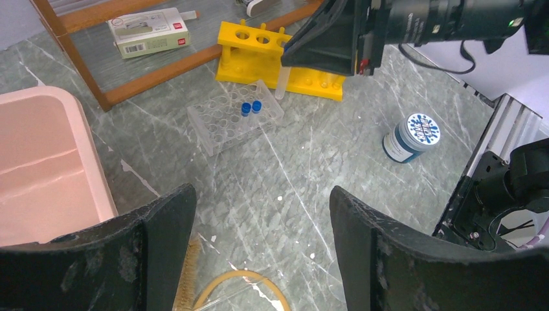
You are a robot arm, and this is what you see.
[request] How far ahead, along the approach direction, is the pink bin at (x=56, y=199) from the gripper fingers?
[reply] approx. 4.0 in
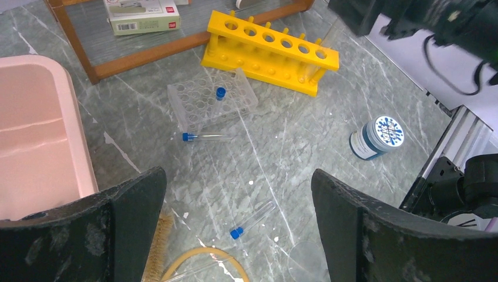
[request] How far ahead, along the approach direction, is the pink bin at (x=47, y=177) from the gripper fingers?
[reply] approx. 3.7 in
